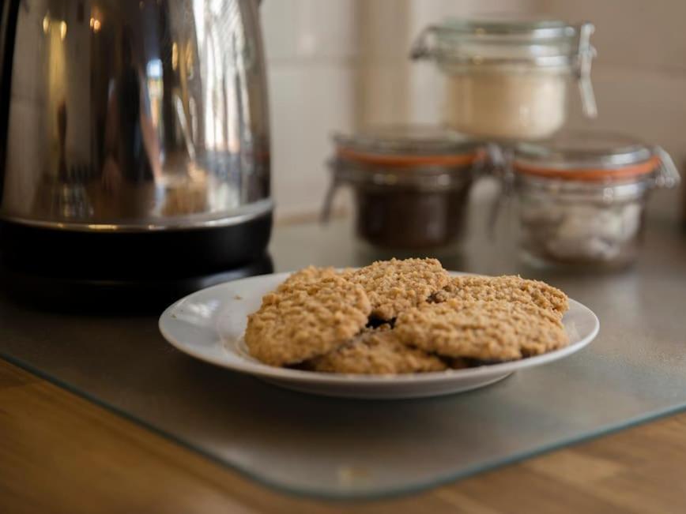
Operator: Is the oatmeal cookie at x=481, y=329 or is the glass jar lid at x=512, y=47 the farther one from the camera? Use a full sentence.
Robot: From the camera's viewpoint, the farther of the oatmeal cookie at x=481, y=329 and the glass jar lid at x=512, y=47 is the glass jar lid.
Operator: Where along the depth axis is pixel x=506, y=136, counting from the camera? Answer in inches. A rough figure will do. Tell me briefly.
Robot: The depth at pixel x=506, y=136 is 44 inches.
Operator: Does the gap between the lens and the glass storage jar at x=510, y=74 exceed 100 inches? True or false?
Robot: False.
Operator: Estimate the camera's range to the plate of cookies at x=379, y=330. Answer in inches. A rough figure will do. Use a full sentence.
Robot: The camera is separated from the plate of cookies at x=379, y=330 by 32 inches.
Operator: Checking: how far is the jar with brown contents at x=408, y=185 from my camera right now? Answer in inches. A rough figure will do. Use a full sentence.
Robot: The jar with brown contents at x=408, y=185 lies at roughly 43 inches from the camera.
